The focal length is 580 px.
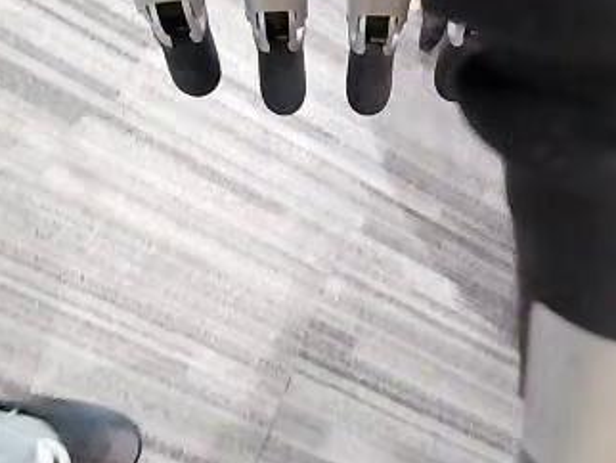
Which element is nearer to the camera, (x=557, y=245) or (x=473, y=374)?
(x=557, y=245)

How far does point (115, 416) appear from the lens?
0.54m

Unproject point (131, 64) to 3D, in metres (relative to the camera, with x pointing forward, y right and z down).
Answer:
(0.666, -0.198, -0.188)

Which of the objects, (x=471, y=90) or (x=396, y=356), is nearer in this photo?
(x=471, y=90)

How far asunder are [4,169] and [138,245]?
0.477 ft

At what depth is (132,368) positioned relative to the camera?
0.56m

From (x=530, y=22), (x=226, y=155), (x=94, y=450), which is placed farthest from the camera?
(x=226, y=155)

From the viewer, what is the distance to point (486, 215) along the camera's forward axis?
751 mm

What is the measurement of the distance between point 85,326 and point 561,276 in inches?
21.91

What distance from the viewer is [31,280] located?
560 millimetres

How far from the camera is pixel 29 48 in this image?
637 mm

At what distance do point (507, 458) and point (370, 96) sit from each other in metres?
0.59

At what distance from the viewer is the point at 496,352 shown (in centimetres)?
68.8

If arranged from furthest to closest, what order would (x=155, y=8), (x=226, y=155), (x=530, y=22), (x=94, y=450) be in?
(x=226, y=155) → (x=94, y=450) → (x=155, y=8) → (x=530, y=22)

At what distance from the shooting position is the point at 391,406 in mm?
628

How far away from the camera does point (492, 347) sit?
690 millimetres

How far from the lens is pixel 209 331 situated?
0.59 meters

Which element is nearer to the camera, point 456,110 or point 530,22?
point 530,22

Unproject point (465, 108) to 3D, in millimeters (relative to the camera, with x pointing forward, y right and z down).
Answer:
(72, 20, -16)

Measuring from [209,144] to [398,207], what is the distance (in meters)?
0.24

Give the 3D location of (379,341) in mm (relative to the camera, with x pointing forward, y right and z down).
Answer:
(647, 82, 125)

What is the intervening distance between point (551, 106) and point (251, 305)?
570 mm

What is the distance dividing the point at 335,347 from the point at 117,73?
38.7cm
